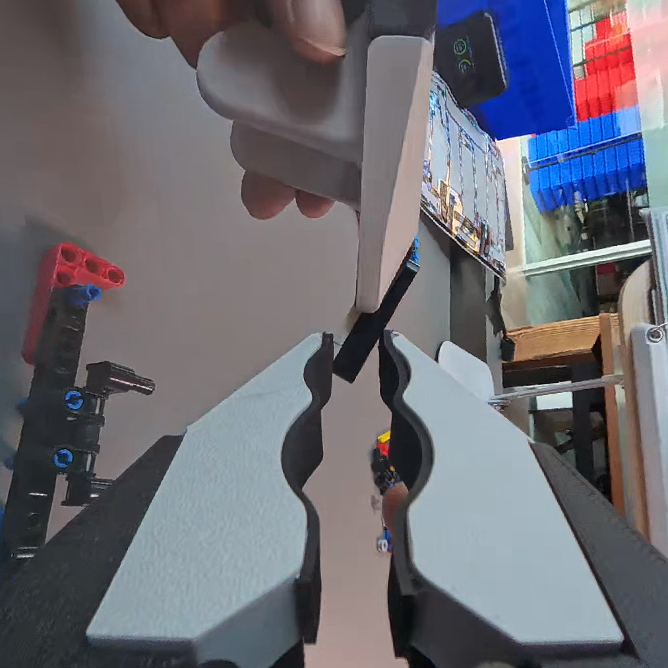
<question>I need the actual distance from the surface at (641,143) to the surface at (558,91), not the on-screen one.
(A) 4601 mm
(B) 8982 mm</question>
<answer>(A) 4601 mm</answer>
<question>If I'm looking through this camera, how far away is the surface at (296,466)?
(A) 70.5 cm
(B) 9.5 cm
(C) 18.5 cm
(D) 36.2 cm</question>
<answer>(B) 9.5 cm</answer>
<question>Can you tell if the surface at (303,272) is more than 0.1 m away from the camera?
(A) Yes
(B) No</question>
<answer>(A) Yes</answer>
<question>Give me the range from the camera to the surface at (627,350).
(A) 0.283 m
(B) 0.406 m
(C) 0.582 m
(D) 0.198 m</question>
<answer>(B) 0.406 m</answer>
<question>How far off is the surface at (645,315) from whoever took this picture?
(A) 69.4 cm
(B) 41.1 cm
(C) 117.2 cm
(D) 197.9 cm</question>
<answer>(B) 41.1 cm</answer>
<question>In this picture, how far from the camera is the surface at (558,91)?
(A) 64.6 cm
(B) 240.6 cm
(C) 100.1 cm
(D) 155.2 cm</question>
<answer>(A) 64.6 cm</answer>
